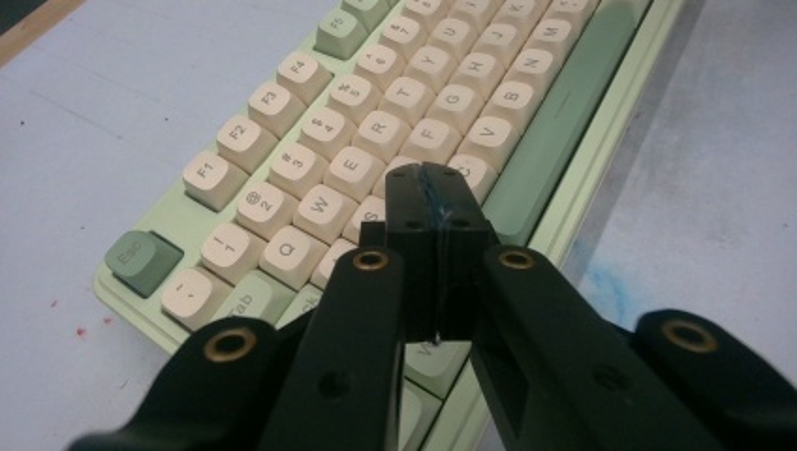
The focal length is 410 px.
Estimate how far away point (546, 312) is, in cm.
6.0
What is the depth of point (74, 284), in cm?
18.5
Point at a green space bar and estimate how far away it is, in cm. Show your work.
Pixel: (553, 113)
Endpoints: (539, 109), (581, 133)
Apparent size = √((581 − 539)² + (133 − 109)²) = 48 px
Real size ≈ 1.7 cm
Distance from the camera = focal length × real size / apparent size = 410 × 1.7 / 48 = 14.5 cm
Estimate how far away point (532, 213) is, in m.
0.131
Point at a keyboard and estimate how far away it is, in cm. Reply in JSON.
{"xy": [376, 121], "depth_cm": 15.4}
